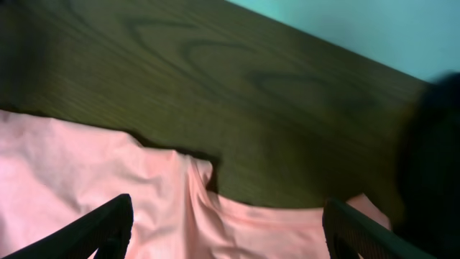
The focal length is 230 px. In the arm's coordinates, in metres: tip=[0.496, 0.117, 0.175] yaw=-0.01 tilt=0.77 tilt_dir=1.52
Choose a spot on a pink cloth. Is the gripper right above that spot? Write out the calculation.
Pink cloth: pixel (72, 164)
Spot straight below the gripper: (221, 211)
Error right in the image ≈ -0.178 m
Error up in the image ≈ 0.051 m
Image right, in the arm's axes = (cos(yaw), sin(yaw)) = (cos(-0.01), sin(-0.01)) = (1.000, -0.010)
Image up, in the arm's axes = (-sin(yaw), cos(yaw)) = (0.010, 1.000)
Move = error right × image right + error up × image up = -0.178 × (1.000, -0.010) + 0.051 × (0.010, 1.000) = (-0.177, 0.053) m
Target = tip + move = (0.496, 0.117) + (-0.177, 0.053) = (0.319, 0.170) m
Length of the move = √((-0.177)² + 0.053²) = 0.185 m
Lined up (within 0.02 m)? 0.185 ≥ 0.02, so no
